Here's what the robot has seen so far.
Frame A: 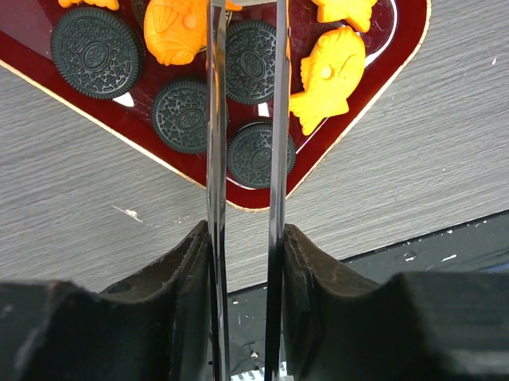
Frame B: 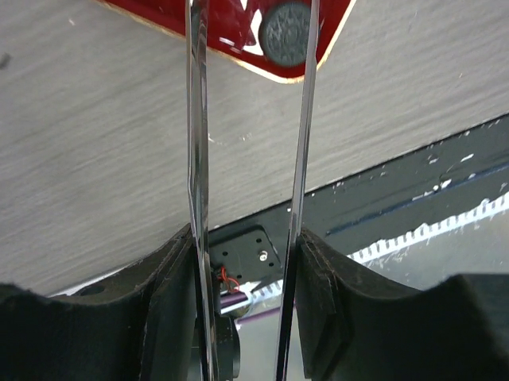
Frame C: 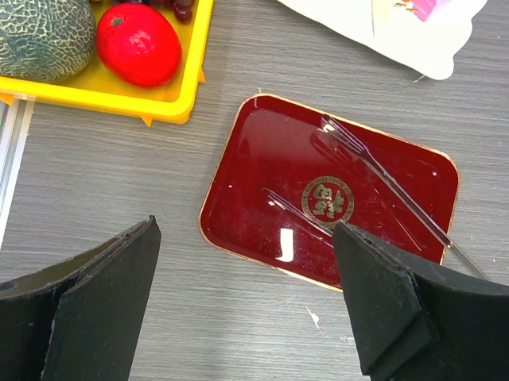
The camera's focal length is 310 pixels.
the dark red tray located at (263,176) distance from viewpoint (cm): 32.9
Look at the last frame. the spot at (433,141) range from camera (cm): 34.2
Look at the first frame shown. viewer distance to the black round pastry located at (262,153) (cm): 20.1
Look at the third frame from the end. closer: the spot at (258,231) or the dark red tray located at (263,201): dark red tray located at (263,201)
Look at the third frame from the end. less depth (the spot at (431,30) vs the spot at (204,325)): spot at (204,325)
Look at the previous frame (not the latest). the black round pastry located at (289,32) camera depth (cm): 23.2
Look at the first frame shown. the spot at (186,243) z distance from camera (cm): 11.1
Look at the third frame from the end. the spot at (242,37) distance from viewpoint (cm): 16.9
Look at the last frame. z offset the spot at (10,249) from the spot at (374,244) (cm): 20.1
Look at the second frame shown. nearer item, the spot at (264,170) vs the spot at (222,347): spot at (222,347)
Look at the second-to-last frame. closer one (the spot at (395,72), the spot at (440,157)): spot at (395,72)
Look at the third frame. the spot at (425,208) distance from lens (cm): 32.5
